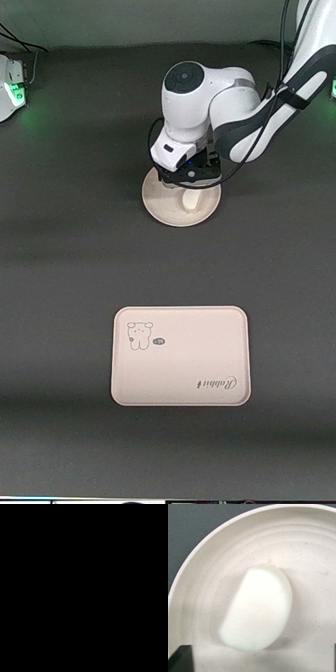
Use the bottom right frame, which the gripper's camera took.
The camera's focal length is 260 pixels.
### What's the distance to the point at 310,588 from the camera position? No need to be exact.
8 inches

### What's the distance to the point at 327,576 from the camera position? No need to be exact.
8 inches

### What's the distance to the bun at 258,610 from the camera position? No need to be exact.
8 inches

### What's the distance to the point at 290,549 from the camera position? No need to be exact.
8 inches

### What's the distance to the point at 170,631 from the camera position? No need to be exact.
8 inches

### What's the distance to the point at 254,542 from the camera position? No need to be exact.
8 inches

